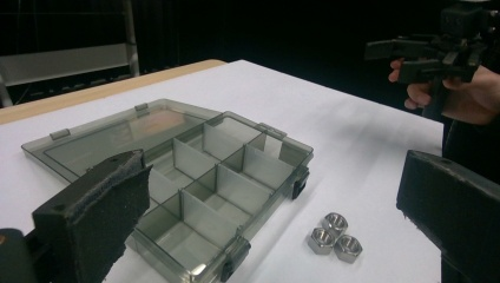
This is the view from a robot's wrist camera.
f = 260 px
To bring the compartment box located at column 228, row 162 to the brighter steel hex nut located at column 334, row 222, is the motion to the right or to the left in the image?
right

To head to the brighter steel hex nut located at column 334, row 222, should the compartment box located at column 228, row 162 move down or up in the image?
down

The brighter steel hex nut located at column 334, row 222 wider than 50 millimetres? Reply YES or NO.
NO

